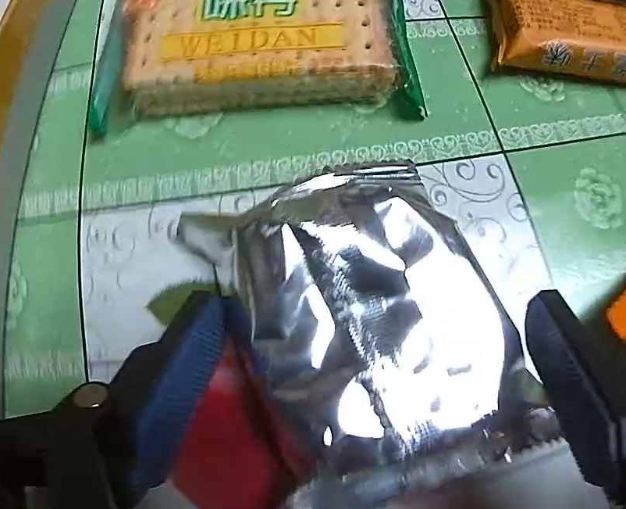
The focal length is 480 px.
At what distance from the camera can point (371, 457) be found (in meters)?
0.10

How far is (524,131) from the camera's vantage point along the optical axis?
146 millimetres

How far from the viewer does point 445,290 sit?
0.11m

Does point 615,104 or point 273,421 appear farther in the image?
point 615,104

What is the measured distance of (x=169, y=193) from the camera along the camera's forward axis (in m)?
0.14

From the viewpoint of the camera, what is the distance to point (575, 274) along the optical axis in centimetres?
13.0

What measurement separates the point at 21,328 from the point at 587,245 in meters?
0.18

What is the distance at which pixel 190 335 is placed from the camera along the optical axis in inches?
3.97

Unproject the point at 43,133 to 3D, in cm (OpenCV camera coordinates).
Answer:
(-9.7, -3.8, 14.7)

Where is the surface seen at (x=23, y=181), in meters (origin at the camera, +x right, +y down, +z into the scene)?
(-0.099, -0.020, 0.141)

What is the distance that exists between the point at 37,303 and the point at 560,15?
200 mm

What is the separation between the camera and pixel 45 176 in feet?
0.47

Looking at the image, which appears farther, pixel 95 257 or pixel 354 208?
pixel 95 257

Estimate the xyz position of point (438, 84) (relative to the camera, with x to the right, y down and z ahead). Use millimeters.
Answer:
(42, -57, 152)

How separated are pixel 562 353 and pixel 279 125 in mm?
105

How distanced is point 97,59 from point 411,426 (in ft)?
0.52

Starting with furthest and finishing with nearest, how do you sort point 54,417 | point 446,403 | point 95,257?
point 95,257, point 446,403, point 54,417

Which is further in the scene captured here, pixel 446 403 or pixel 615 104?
pixel 615 104

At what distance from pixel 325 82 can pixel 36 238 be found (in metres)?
0.10

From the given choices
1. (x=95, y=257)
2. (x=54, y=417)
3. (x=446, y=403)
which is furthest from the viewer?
(x=95, y=257)

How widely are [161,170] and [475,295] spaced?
98mm

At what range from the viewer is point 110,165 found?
14.3 centimetres

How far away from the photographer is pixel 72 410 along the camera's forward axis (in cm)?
7.8
